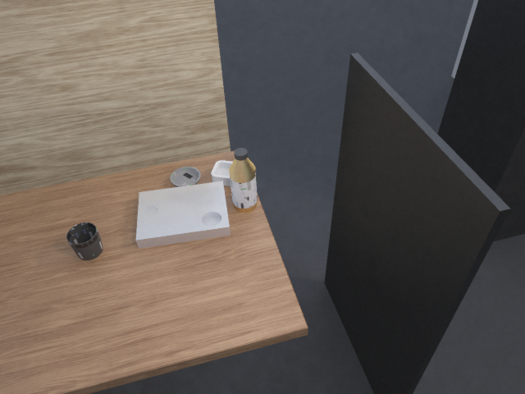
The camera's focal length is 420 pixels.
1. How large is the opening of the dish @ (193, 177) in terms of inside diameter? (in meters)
Around 0.072 m.
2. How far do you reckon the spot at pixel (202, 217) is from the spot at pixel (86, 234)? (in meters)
Around 0.266 m.
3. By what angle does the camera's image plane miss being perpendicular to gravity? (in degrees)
Around 46 deg.
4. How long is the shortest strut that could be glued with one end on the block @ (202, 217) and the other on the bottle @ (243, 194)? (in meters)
Around 0.016 m.
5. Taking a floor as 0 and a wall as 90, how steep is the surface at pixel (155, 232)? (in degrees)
Around 1 deg.
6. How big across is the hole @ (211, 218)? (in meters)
Around 0.047 m.
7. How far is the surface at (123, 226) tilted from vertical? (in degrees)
Around 90 deg.
